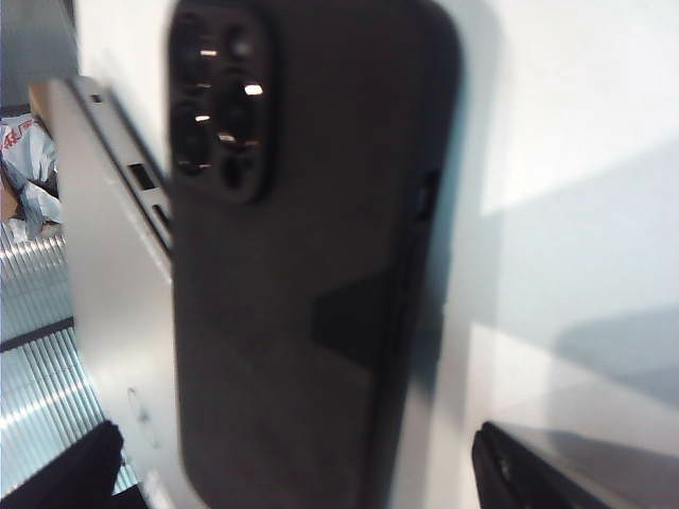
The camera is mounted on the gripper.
(1) If the hand keeps moving straight where it points, how far until the fingertips are level with the phone? Report lengths in cm.
Solution: 3.4
(2) For the phone, give the up-or-down offset from the gripper's boresight in the wrist image. Report lengths in cm. Use signs: + is up.
Solution: +5.7
